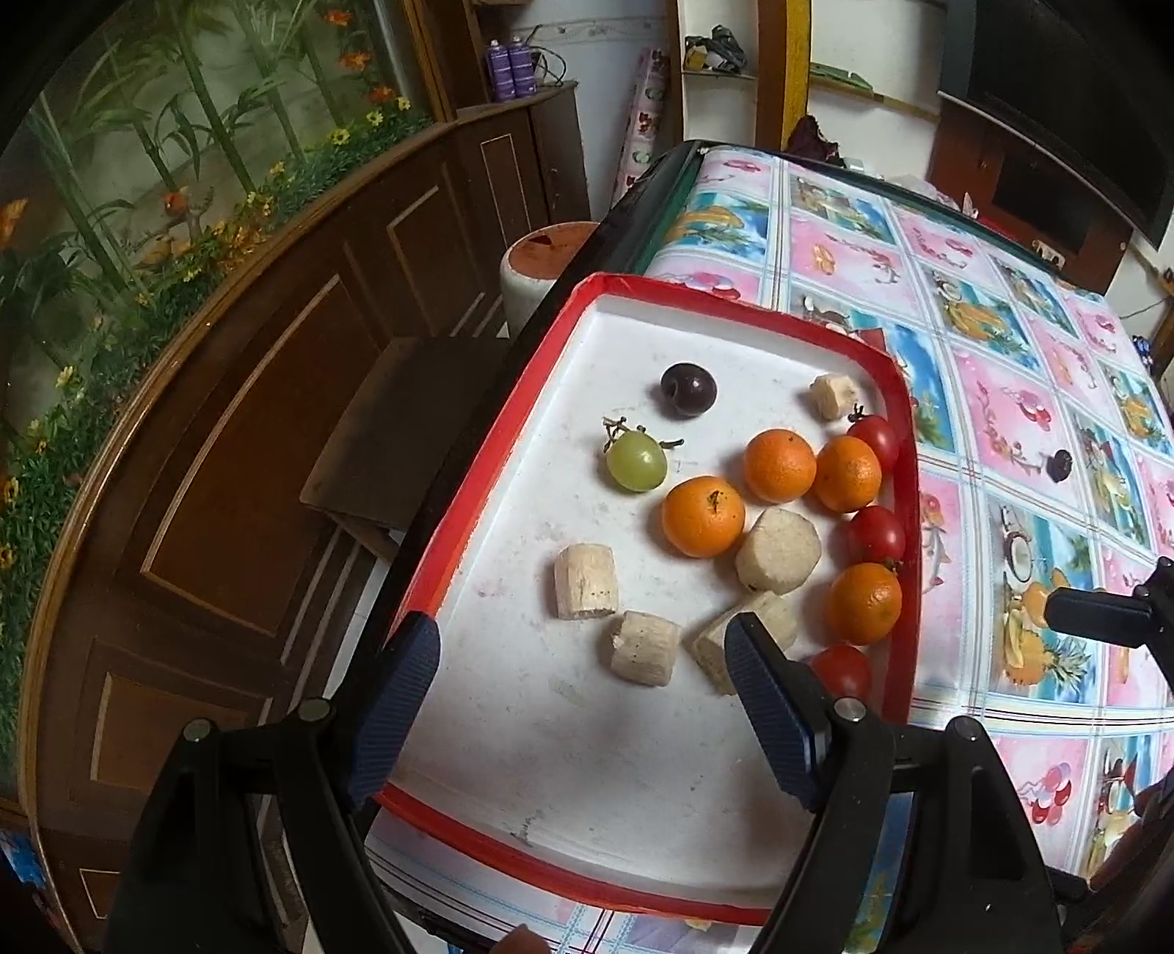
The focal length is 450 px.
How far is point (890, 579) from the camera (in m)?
0.151
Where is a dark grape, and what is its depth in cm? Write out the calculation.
Pixel: (688, 390)
Opposite edges: (669, 366), (706, 410)
Apparent size = √((706 - 669)² + (410 - 366)²) = 57 px
Actual size ≈ 2.8 cm
Depth = focal length × actual size / apparent size = 450 × 2.8 / 57 = 22.1 cm
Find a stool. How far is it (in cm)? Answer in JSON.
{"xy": [547, 257], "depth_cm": 73.3}
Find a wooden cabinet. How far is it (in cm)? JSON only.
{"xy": [243, 439], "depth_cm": 61.3}
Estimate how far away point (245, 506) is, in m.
0.642
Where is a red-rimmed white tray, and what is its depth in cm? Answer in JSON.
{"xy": [507, 456], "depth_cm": 20.9}
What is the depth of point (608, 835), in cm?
13.8
